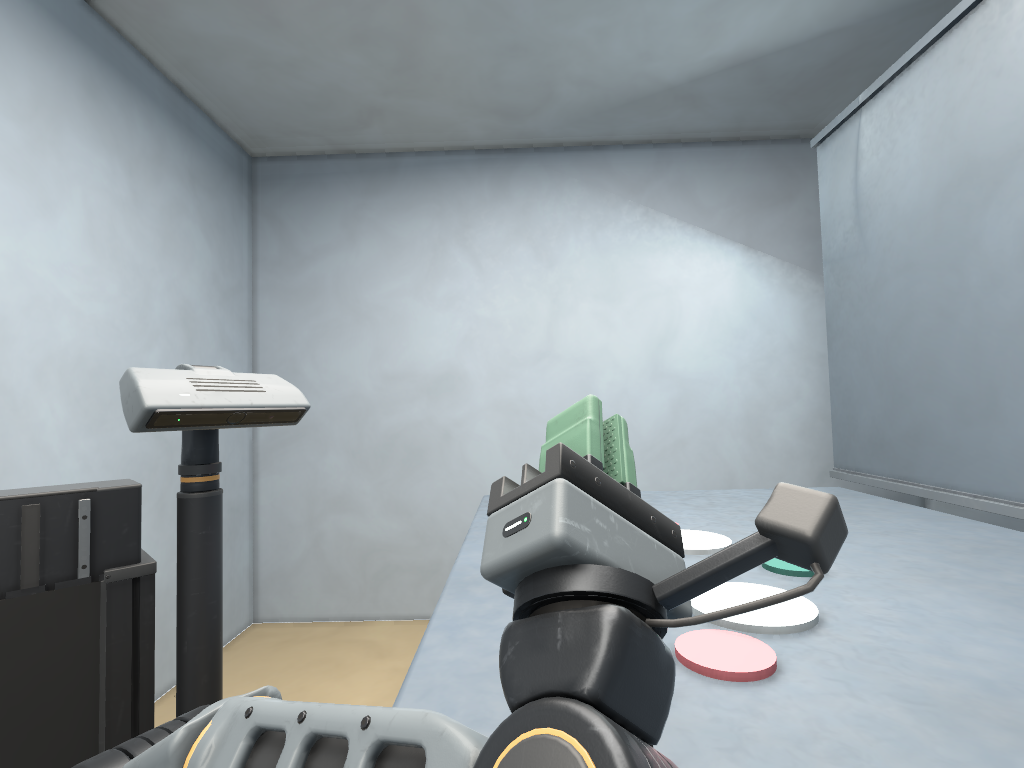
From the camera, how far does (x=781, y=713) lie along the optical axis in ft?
1.808

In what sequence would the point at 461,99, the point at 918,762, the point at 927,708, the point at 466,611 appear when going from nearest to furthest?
the point at 918,762 → the point at 927,708 → the point at 466,611 → the point at 461,99

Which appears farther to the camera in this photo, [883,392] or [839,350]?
[839,350]

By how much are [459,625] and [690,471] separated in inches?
96.82

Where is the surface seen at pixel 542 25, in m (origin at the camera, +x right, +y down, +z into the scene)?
(0.122, -1.432, 2.116)

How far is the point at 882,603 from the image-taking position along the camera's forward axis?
2.758 ft

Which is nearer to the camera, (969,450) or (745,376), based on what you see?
(969,450)

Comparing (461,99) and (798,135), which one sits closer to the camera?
(461,99)

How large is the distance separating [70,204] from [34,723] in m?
1.879

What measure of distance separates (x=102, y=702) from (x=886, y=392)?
227.2 cm

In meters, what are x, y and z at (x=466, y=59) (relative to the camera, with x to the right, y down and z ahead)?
(-0.198, -1.415, 2.309)

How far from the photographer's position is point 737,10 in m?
2.062

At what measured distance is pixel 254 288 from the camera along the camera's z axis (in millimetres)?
3090

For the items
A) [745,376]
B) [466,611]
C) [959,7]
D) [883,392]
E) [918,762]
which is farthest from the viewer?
[745,376]

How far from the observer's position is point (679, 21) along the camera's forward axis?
2.113 m

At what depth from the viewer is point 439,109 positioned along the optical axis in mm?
2686

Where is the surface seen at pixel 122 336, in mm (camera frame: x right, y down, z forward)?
(-1523, -186, 2071)

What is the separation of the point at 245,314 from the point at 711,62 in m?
2.700

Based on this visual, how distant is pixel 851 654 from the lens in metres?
0.675

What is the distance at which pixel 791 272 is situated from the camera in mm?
3041

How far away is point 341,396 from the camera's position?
305.2cm

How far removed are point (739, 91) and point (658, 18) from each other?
73.7cm

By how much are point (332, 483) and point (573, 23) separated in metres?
2.546
